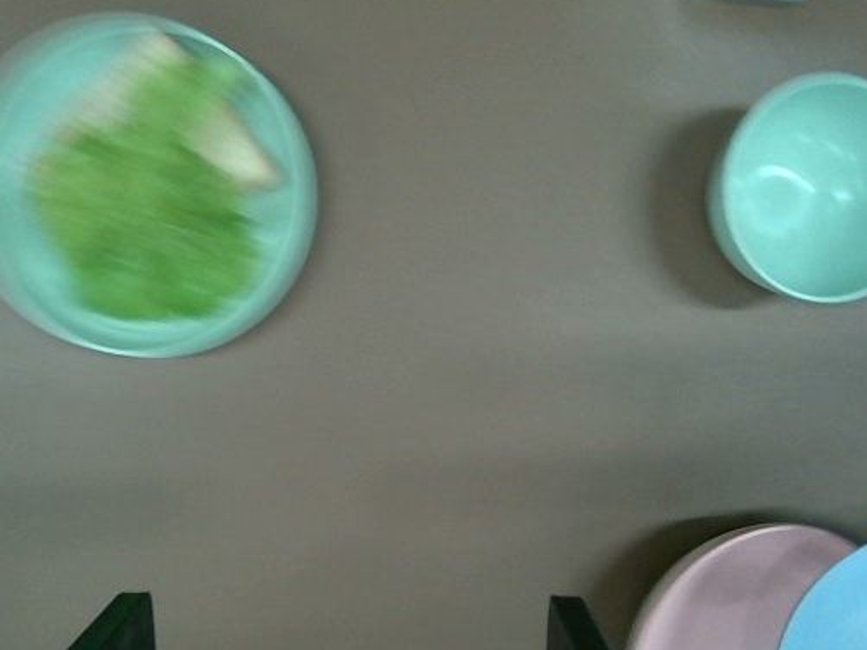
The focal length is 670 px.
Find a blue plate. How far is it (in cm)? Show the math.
Position in the image: (31, 89)
Edges: (134, 14), (134, 355)
Span in the image = 355 - 14 = 341 px
Actual span ≈ 20.1 cm
Depth = focal length * actual span / span in the image = 670 * 20.1 / 341 = 39.5 cm
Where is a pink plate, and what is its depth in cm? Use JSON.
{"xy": [710, 624], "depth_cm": 43.6}
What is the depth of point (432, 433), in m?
0.438
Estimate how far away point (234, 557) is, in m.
0.433
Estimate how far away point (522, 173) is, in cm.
43.3
